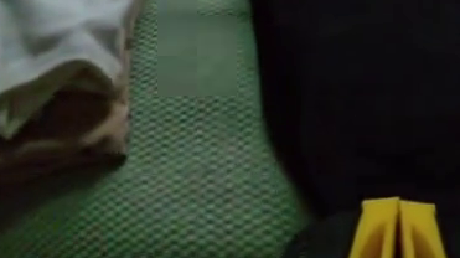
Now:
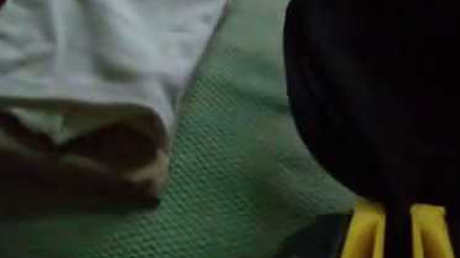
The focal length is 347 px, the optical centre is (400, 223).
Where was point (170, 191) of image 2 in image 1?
[135, 142]
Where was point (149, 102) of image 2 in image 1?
[80, 53]
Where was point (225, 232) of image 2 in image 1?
[199, 166]
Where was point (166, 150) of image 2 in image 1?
[122, 101]
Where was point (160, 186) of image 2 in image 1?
[122, 140]
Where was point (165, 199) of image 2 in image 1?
[132, 152]
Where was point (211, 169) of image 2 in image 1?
[174, 103]
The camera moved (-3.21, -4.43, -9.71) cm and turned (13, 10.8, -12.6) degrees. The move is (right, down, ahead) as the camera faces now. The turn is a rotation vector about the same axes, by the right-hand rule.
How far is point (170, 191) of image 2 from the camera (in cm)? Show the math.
In image 1: (135, 142)
Lens distortion: too large to triangulate
Depth by eye ≈ 33.6 cm
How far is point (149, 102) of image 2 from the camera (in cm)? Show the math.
In image 1: (80, 53)
Lens distortion: too large to triangulate
Depth by eye ≈ 27.8 cm
